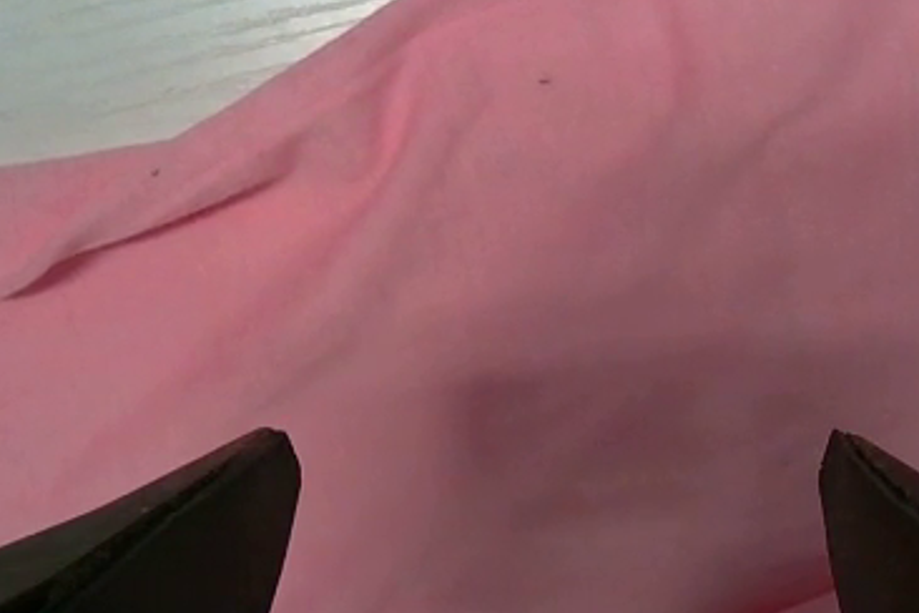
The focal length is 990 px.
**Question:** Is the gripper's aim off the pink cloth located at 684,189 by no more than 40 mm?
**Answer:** yes

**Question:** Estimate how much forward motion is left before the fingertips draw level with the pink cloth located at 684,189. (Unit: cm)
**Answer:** about 6.8 cm

